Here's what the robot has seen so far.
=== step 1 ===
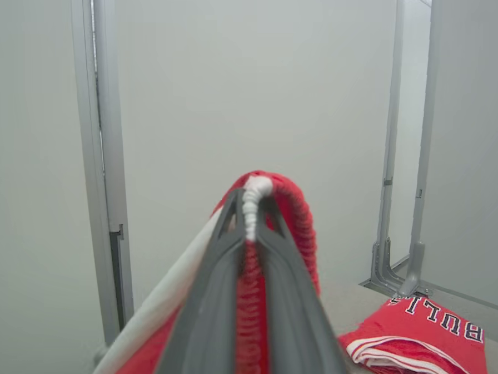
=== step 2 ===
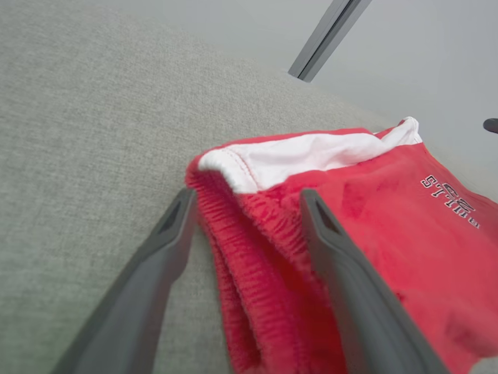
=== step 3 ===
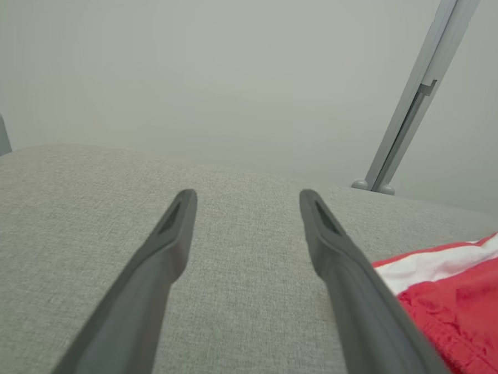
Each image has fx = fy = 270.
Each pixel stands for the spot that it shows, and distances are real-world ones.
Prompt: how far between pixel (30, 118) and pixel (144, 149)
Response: 12.3 inches

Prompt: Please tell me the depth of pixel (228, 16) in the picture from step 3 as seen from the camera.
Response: 20.9 inches

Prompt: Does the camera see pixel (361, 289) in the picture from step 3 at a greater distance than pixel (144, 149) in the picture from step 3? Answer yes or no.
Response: no

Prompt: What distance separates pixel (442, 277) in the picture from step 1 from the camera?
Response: 41.0 inches

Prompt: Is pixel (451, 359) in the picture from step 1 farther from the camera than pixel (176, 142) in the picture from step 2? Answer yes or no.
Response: yes

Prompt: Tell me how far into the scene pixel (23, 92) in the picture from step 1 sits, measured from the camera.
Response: 17.3 inches

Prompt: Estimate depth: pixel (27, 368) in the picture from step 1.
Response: 19.6 inches

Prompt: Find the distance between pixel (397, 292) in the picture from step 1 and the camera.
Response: 41.8 inches

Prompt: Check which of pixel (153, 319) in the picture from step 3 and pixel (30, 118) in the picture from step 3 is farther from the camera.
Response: pixel (30, 118) in the picture from step 3

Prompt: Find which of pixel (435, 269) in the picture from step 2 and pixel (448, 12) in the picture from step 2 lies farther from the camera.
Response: pixel (448, 12) in the picture from step 2

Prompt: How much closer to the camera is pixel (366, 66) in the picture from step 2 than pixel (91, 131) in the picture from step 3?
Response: 4.2 inches

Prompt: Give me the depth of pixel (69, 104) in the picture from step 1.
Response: 18.9 inches

